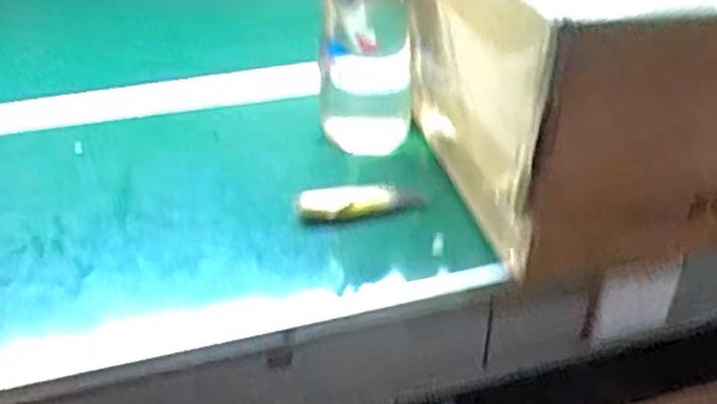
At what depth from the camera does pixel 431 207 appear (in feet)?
2.064

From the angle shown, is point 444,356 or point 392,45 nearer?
point 444,356

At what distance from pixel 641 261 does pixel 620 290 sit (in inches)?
1.53

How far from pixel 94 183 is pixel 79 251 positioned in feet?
0.333

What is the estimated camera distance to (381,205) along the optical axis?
62.9cm

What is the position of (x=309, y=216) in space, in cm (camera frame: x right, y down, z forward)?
(-4.0, 1.2, 61.5)

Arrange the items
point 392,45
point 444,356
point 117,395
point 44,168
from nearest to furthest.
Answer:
point 117,395, point 444,356, point 44,168, point 392,45

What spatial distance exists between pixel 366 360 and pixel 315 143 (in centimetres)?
23.2

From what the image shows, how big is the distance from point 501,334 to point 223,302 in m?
0.245

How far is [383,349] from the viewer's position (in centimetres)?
58.7

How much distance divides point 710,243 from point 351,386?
1.066 feet

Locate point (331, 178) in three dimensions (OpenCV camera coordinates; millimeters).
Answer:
(-23, -21, 652)

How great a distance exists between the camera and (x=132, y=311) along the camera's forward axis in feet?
1.877

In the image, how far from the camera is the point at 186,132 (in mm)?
767

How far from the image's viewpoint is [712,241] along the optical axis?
626 mm

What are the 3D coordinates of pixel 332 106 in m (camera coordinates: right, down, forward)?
(-0.027, -0.098, 0.772)

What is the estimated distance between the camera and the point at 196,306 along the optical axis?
58.4cm

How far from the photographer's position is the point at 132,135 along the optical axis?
766mm

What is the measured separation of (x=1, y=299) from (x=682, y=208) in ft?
1.683

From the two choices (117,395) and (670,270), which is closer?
(117,395)

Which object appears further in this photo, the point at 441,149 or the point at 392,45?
the point at 392,45

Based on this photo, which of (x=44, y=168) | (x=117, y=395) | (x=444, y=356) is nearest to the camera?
(x=117, y=395)

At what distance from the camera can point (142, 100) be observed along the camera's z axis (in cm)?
83.5
